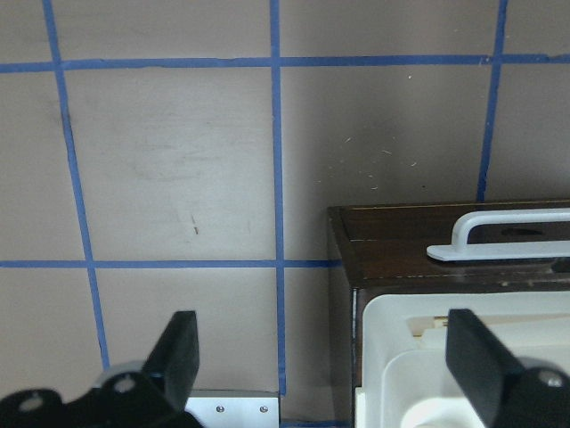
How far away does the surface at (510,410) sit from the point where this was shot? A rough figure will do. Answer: The z-distance from the camera to the surface at (510,410) is 0.09 metres.
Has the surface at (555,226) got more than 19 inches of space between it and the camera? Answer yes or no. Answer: no
